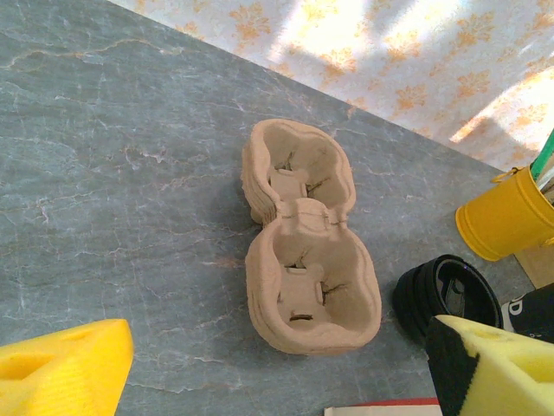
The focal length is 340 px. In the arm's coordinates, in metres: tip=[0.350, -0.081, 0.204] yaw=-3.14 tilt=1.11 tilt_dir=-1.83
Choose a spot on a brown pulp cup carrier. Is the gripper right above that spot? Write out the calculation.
Brown pulp cup carrier: pixel (314, 298)
Where the gripper would land: (154, 397)
Error right in the picture ≈ 0.116 m
Error up in the picture ≈ 0.079 m
Picture right, in the arm's axes = (cos(yaw), sin(yaw)) = (cos(-3.14), sin(-3.14)) = (-1.000, -0.002)
Picture up, in the arm's axes = (-sin(yaw), cos(yaw)) = (0.002, -1.000)
Move = error right × picture right + error up × picture up = 0.116 × (-1.000, -0.002) + 0.079 × (0.002, -1.000) = (-0.116, -0.079) m
Goal = tip + move = (0.350, -0.081) + (-0.116, -0.079) = (0.234, -0.160) m
Distance to move = √((-0.116)² + (-0.079)²) = 0.140 m
Lined up (within 0.02 m)? 0.140 ≥ 0.02, so no
